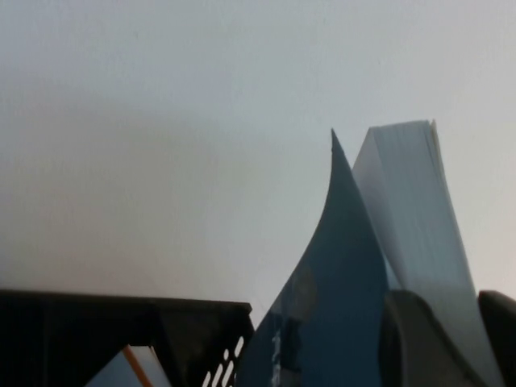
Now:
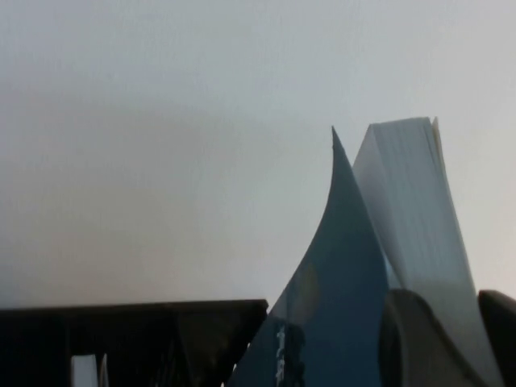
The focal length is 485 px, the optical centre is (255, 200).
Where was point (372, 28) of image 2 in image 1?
[371, 21]
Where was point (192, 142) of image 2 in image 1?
[180, 121]
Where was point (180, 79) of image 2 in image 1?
[174, 53]
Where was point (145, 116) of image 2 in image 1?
[134, 88]
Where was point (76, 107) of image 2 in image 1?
[63, 71]
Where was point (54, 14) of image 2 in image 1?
out of view
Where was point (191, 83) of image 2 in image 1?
[185, 58]
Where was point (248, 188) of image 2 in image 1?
[232, 177]
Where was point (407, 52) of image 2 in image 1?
[402, 48]
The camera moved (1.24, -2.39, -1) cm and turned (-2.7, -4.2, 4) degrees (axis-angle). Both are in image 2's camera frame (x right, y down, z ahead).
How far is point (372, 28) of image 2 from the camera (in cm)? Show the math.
Same point in image 1: (371, 21)
Lens distortion: small
Without the rotation = (371, 21) rotated by (2.7, 4.2, -4) degrees = (398, -19)
Disparity in y = -19 - 28 = -47 px
Pixels from centre = -19 - 200 = -219 px
Depth = (focal length * move down - pixels from centre * move ahead) / disparity = (485 * (-2.39) - (-219) * (-1)) / (-47) = (-1159.15 - 219) / (-47) = -1378.15 / (-47) = 29.3 cm
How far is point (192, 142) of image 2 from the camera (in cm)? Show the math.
Same point in image 1: (180, 121)
Lens distortion: small
Without the rotation = (180, 121) rotated by (2.7, 4.2, -4) degrees = (209, 102)
Disparity in y = 102 - 142 = -40 px
Pixels from centre = 102 - 200 = -98 px
Depth = (focal length * move down - pixels from centre * move ahead) / disparity = (485 * (-2.39) - (-98) * (-1)) / (-40) = (-1159.15 - 98) / (-40) = -1257.15 / (-40) = 31.4 cm
